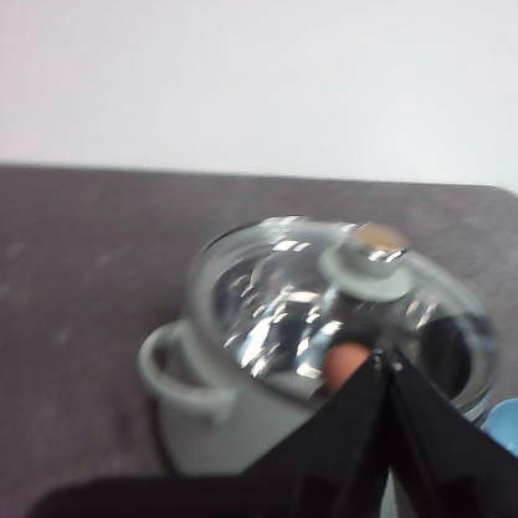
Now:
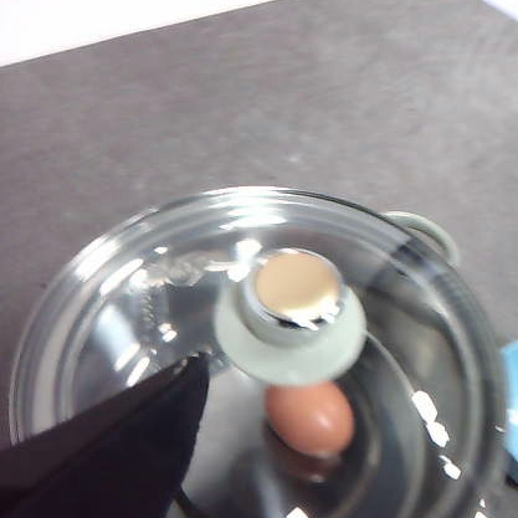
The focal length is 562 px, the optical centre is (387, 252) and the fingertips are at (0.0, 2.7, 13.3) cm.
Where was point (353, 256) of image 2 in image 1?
[418, 294]
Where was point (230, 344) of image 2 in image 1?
[330, 267]
